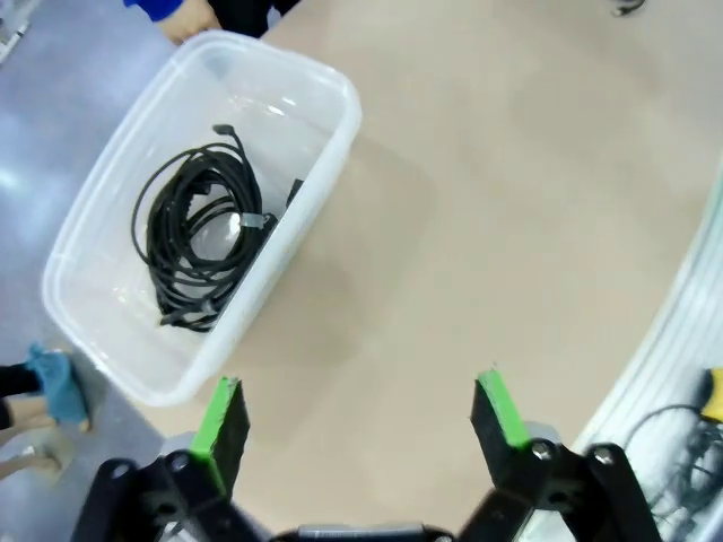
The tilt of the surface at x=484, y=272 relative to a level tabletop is 0°.
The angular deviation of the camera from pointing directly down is 8°.
